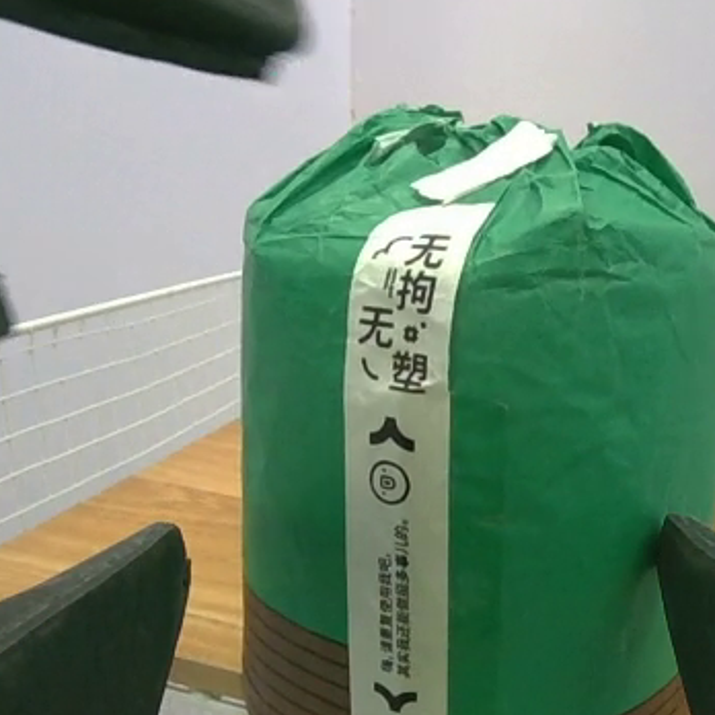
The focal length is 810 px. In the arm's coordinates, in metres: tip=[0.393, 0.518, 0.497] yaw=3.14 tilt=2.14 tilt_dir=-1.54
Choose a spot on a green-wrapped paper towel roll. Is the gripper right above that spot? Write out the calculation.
Green-wrapped paper towel roll: pixel (498, 311)
Spot straight below the gripper: (418, 540)
Gap right in the picture: about 0.011 m
Gap up in the picture: about -0.013 m (measured in the arm's xy plane; from this camera angle, the point appears above the landing spot)
Picture right, in the arm's axes = (cos(yaw), sin(yaw)) = (cos(3.14), sin(3.14)) = (-1.000, 0.002)
Picture up, in the arm's axes = (-sin(yaw), cos(yaw)) = (-0.002, -1.000)
Move = gap right * picture right + gap up * picture up = 0.011 * (-1.000, 0.002) + (-0.013) * (-0.002, -1.000) = (-0.011, 0.013) m
Target = tip + move = (0.393, 0.518) + (-0.011, 0.013) = (0.382, 0.531) m
Length of the move = sqrt((-0.011)^2 + 0.013^2) = 0.017 m
Lined up (within 0.02 m)? 0.017 < 0.02, so yes
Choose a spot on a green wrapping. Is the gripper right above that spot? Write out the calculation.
Green wrapping: pixel (603, 296)
Spot straight below the gripper: (418, 540)
Gap right in the picture: about 0.027 m
Gap up in the picture: about -0.011 m (measured in the arm's xy plane; from this camera angle, the point appears above the landing spot)
Picture right, in the arm's axes = (cos(yaw), sin(yaw)) = (cos(3.14), sin(3.14)) = (-1.000, 0.002)
Picture up, in the arm's axes = (-sin(yaw), cos(yaw)) = (-0.002, -1.000)
Move = gap right * picture right + gap up * picture up = 0.027 * (-1.000, 0.002) + (-0.011) * (-0.002, -1.000) = (-0.027, 0.011) m
Target = tip + move = (0.393, 0.518) + (-0.027, 0.011) = (0.366, 0.529) m
Length of the move = sqrt((-0.027)^2 + 0.011^2) = 0.029 m
Lined up (within 0.02 m)? 0.029 >= 0.02, so no
